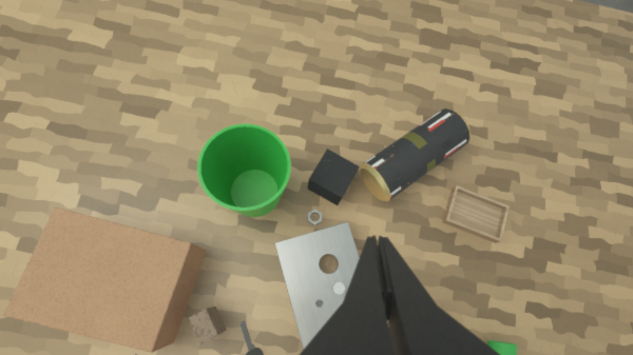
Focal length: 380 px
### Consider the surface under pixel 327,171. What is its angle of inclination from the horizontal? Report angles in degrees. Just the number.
0

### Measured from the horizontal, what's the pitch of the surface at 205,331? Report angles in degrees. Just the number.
0

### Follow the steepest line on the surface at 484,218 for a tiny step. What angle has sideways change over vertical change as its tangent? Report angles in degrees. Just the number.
90

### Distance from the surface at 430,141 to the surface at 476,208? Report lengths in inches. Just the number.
4

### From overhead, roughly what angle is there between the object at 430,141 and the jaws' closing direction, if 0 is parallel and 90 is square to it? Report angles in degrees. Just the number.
38

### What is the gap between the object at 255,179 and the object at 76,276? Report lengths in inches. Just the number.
2

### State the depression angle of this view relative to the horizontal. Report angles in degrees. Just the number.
73

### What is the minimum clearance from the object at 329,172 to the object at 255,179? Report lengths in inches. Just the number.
1

